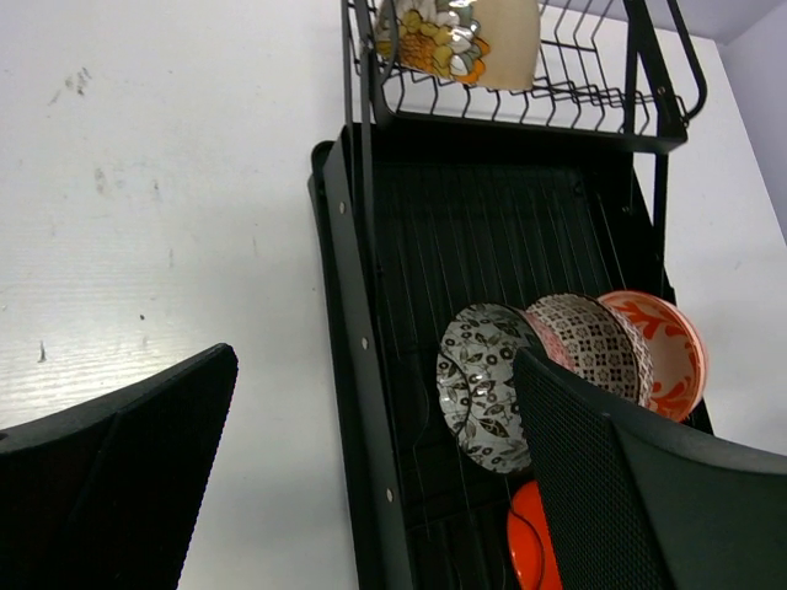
Input: I need to line up with the red-on-white bowl at (679,350). How far sideways?
[1] 23.4 centimetres left
[2] 23.4 centimetres right
Output: [2]
Input: Determine whether the flower at (440,43) is positioned to the right of the gripper in the frame.
[1] No
[2] Yes
Output: [2]
Input: How far forward must the end effector still travel before its fingertips draw even with the red-on-white bowl at (679,350)?
[1] 13.2 centimetres
[2] 21.9 centimetres
[3] 8.0 centimetres
Output: [1]
Input: So how far away from us is the flower at (440,43) in this picture?
[1] 13.2 centimetres
[2] 6.4 centimetres
[3] 27.1 centimetres
Output: [3]
